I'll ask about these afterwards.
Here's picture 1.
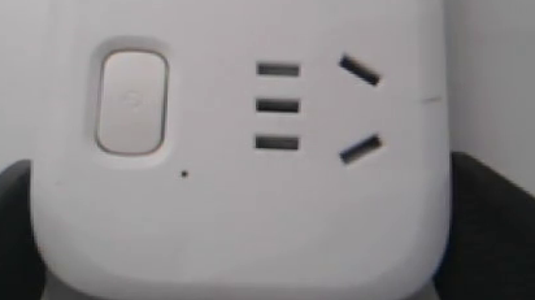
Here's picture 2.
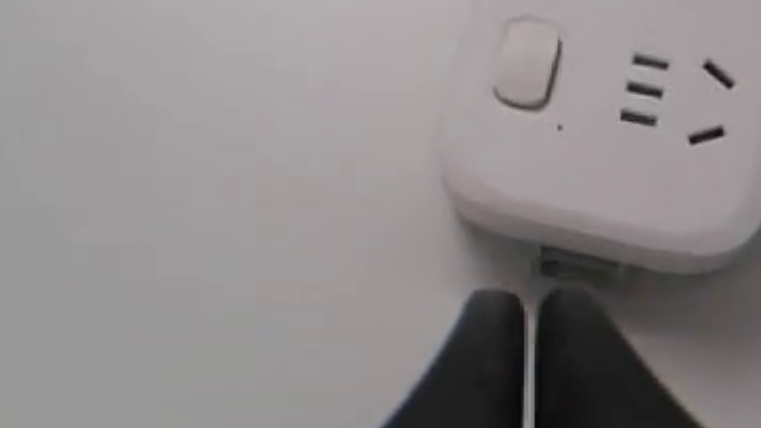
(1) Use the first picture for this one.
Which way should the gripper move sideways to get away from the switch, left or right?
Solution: right
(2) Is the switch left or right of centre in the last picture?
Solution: right
